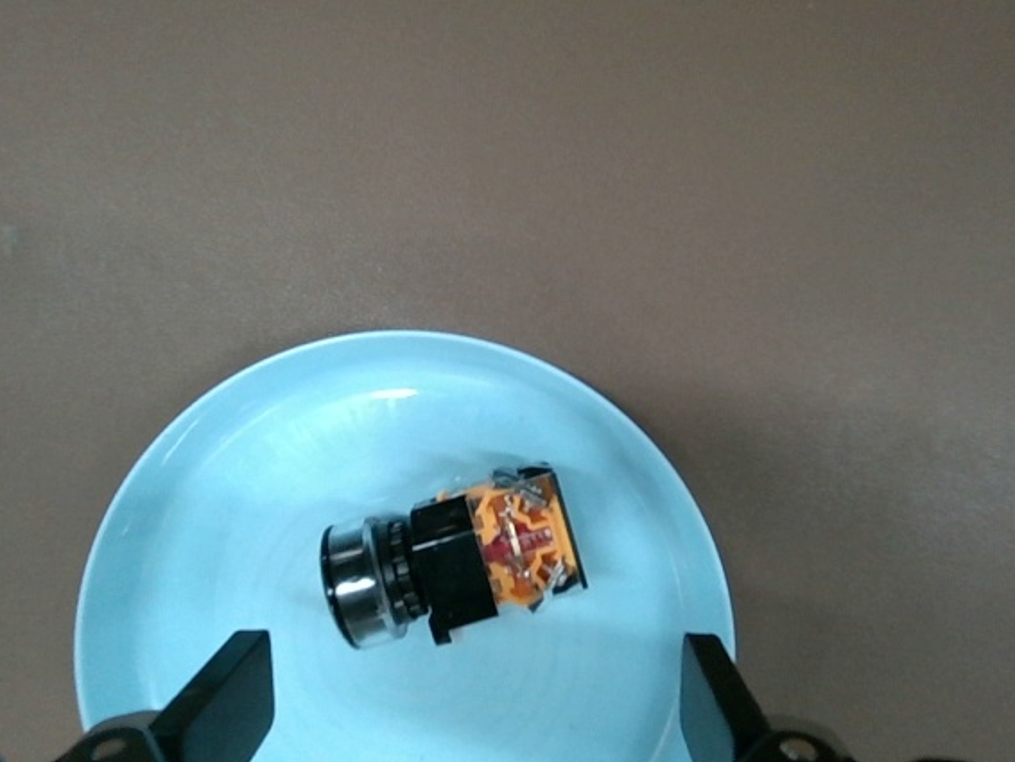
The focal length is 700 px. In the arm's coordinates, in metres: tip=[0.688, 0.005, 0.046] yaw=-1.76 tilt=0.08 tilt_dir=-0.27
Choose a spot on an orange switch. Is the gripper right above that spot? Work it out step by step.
Orange switch: at (479, 554)
Going straight down, the gripper lands at: (484, 619)
Error right in the picture ≈ 0.000 m
Error up in the picture ≈ 0.025 m
Picture right, in the arm's axes = (cos(yaw), sin(yaw)) = (cos(-1.76), sin(-1.76)) = (-0.188, -0.982)
Picture up, in the arm's axes = (-sin(yaw), cos(yaw)) = (0.982, -0.188)
Move = error right * picture right + error up * picture up = 0.000 * (-0.188, -0.982) + 0.025 * (0.982, -0.188) = (0.025, -0.005) m
Goal = tip + move = (0.688, 0.005) + (0.025, -0.005) = (0.713, 0.000) m
Length of the move = sqrt(0.025^2 + (-0.005)^2) = 0.025 m
Lined up (within 0.02 m)? 0.025 >= 0.02, so no
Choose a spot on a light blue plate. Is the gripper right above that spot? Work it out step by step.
Light blue plate: at (210, 510)
Going straight down, the gripper lands at: (484, 619)
Error right in the picture ≈ -0.078 m
Error up in the picture ≈ 0.035 m
Picture right, in the arm's axes = (cos(yaw), sin(yaw)) = (cos(-1.76), sin(-1.76)) = (-0.188, -0.982)
Picture up, in the arm's axes = (-sin(yaw), cos(yaw)) = (0.982, -0.188)
Move = error right * picture right + error up * picture up = -0.078 * (-0.188, -0.982) + 0.035 * (0.982, -0.188) = (0.049, 0.070) m
Goal = tip + move = (0.688, 0.005) + (0.049, 0.070) = (0.737, 0.075) m
Length of the move = sqrt(0.049^2 + 0.070^2) = 0.085 m
Lined up (within 0.02 m)? 0.085 >= 0.02, so no
